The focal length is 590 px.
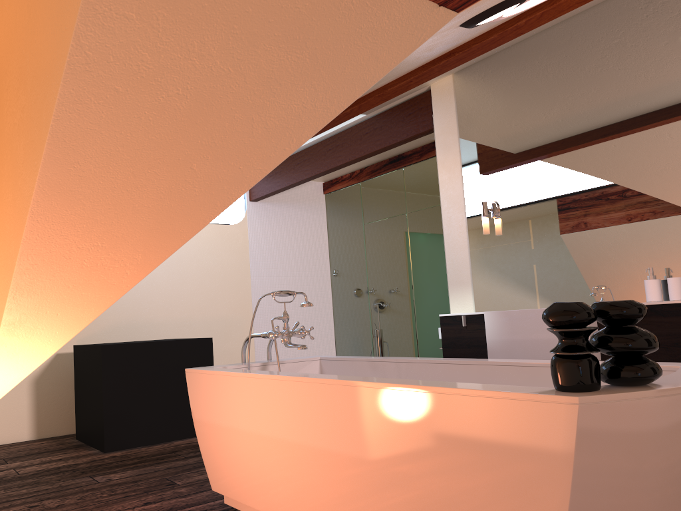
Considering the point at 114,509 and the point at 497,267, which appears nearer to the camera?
the point at 114,509

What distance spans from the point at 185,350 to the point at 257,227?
7.04ft

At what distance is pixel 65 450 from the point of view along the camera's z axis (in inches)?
174

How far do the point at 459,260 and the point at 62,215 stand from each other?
2.98 metres

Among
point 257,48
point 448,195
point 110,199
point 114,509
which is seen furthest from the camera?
point 448,195

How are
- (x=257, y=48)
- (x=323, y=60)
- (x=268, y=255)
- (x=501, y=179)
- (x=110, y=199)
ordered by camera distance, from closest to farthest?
(x=257, y=48), (x=323, y=60), (x=110, y=199), (x=501, y=179), (x=268, y=255)

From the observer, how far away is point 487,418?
145 centimetres

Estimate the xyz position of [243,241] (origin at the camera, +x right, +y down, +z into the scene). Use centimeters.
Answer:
(-105, -41, 632)

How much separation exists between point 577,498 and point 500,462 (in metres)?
0.19

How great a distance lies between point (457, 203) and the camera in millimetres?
4079

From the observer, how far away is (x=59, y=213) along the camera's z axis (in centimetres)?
148

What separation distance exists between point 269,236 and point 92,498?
3846 mm

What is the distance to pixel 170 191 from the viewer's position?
155 centimetres

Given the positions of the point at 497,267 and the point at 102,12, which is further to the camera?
the point at 497,267

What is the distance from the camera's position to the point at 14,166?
1594mm

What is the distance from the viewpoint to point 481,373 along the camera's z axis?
7.66ft

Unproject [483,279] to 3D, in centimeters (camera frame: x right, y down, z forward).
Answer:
(94, 0, 387)

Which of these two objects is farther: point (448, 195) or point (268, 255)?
point (268, 255)

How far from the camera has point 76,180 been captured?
141 cm

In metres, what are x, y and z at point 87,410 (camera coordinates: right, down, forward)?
(-1.96, 1.02, 4.56)

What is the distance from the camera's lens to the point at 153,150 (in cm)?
142

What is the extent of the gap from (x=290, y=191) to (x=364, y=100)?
11.8 feet

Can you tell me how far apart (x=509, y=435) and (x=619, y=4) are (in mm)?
2829
